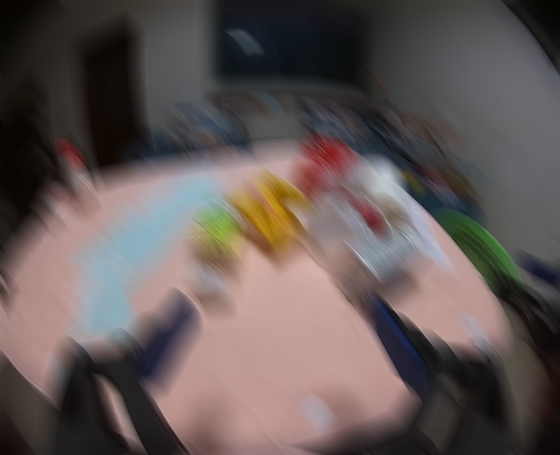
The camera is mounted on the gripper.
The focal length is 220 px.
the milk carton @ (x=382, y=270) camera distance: 200 mm
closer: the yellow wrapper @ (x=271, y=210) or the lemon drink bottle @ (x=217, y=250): the lemon drink bottle
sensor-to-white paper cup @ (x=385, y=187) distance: 294 mm
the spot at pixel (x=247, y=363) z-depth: 185 mm
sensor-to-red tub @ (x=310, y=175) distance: 391 mm
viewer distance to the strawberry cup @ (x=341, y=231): 258 mm
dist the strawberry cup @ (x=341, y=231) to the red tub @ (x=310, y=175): 173 mm
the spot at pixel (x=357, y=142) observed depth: 1906 mm
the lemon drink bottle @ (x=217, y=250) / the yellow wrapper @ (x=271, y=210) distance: 95 mm
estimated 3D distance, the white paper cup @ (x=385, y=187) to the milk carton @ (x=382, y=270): 156 mm
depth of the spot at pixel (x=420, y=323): 209 mm
